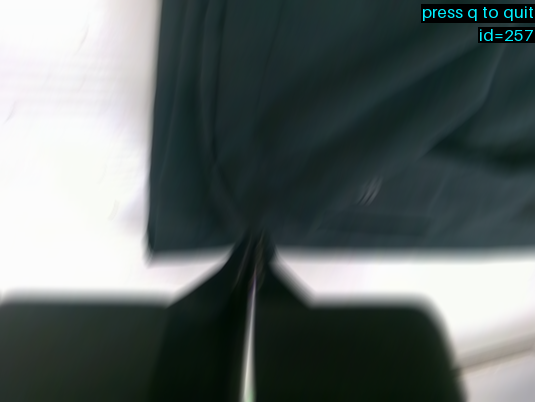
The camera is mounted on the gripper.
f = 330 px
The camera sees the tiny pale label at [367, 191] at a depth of 182 mm.
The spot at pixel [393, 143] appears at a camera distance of 156 mm.
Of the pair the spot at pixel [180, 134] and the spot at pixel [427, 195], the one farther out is the spot at pixel [427, 195].
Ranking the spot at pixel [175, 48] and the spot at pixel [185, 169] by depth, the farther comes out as the spot at pixel [185, 169].
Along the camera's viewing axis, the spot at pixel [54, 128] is 130 mm out.
